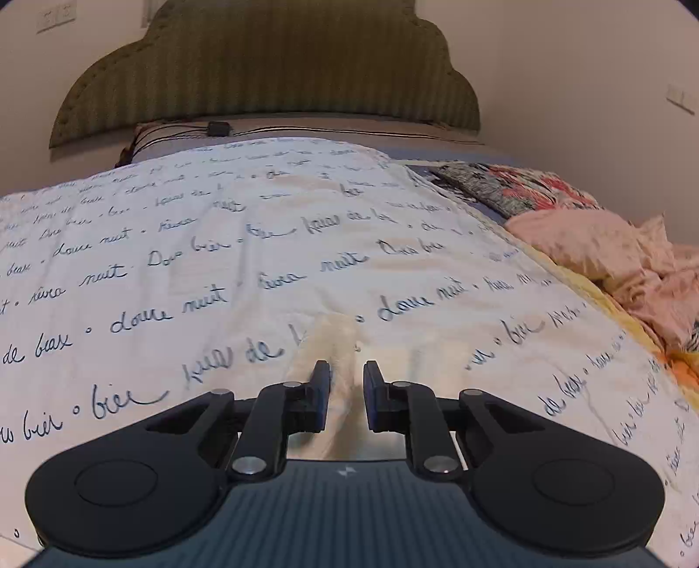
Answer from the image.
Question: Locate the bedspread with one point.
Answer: (175, 245)

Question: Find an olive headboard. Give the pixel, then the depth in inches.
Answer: (271, 74), 39.9 in

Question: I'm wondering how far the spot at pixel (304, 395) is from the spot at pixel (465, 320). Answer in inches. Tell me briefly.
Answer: Best guess: 6.9 in.

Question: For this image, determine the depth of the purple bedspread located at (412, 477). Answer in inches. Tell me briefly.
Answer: I'd need a view that shows the purple bedspread, and this one doesn't.

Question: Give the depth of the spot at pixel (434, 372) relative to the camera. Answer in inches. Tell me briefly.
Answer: Estimated at 6.5 in.

